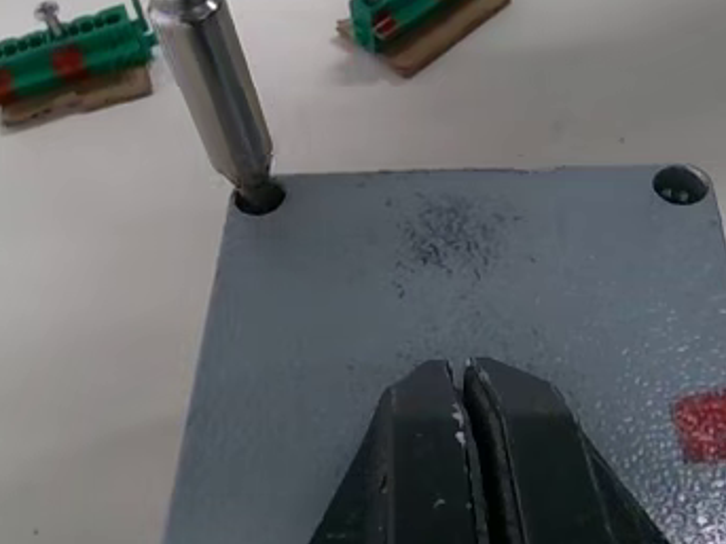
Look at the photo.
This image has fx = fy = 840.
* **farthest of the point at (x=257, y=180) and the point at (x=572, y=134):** the point at (x=572, y=134)
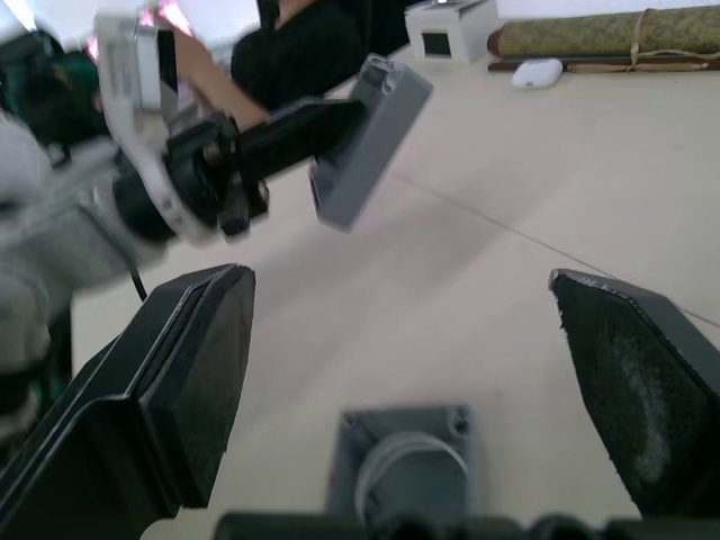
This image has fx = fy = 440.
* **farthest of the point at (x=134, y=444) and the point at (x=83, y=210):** the point at (x=83, y=210)
